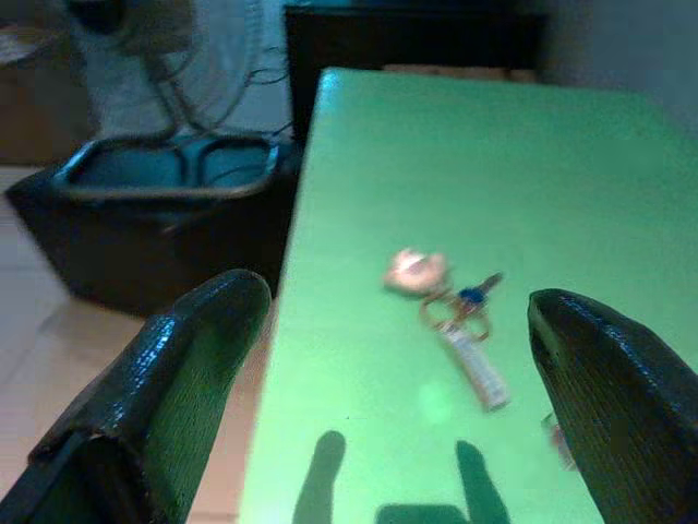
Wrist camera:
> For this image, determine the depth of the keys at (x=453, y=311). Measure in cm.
roughly 30.7 cm
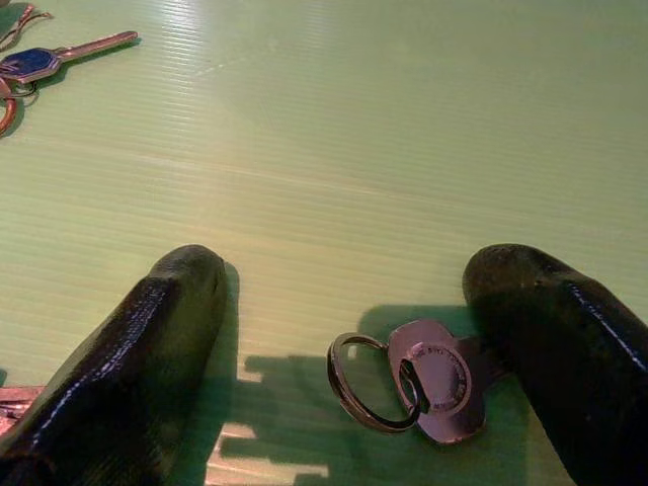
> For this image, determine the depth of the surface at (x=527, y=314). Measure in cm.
roughly 8.1 cm
